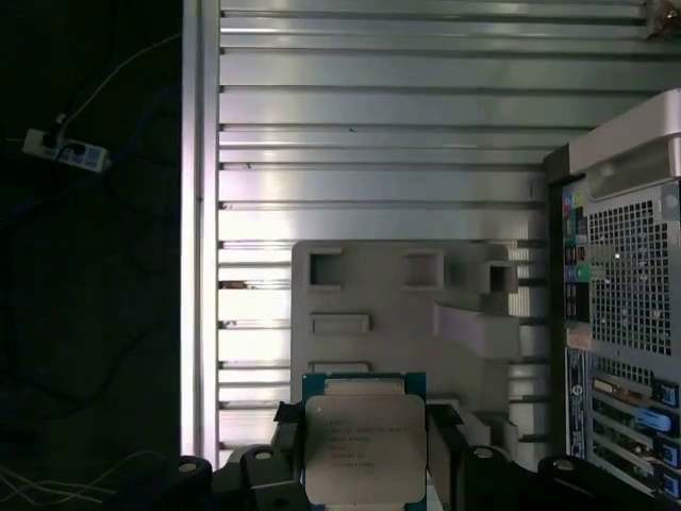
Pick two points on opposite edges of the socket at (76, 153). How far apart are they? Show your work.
Physical size ≈ 24.3 cm
Edge pixels: (24, 139), (106, 162)
Size in pixels = √((106 - 24)² + (162 - 139)²) = 85 px
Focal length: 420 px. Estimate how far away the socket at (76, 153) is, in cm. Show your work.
Depth = focal length · physical size / size in pixels = 420 · 24.3 / 85 = 120.1 cm
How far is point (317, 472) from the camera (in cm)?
14.1
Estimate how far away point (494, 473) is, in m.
0.103
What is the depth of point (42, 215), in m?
1.199
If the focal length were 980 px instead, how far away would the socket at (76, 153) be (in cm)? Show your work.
Depth = focal length · physical size / size in pixels = 980 · 24.3 / 85 = 280.2 cm
